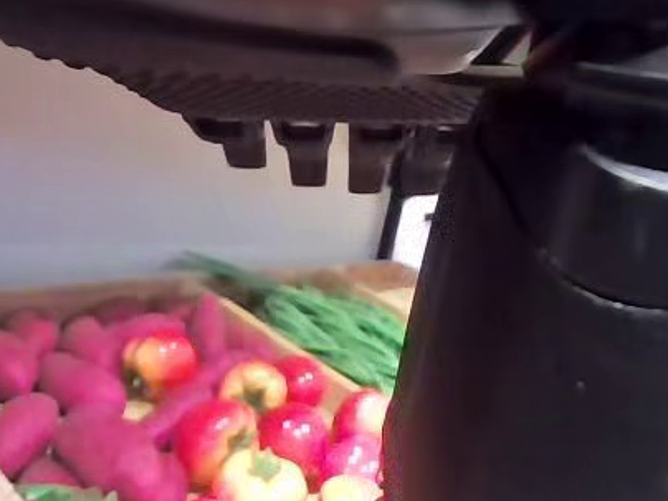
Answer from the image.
### Which is the closer of the two, the surface at [119, 453] or the surface at [384, 114]?
The surface at [384, 114]

### Is the distance from the camera to the surface at [478, 91] smaller than the distance from the camera to the surface at [333, 496]? Write 1 for yes and 0 for no.
1

### Compared with the surface at [205, 477], is the surface at [70, 351] closer to the camera? Write 1 for yes and 0 for no.
0

### Measure the straight-line distance from the surface at [265, 391] to the surface at [333, 496]. Report lengths in cm. A rough figure will do.
16 centimetres

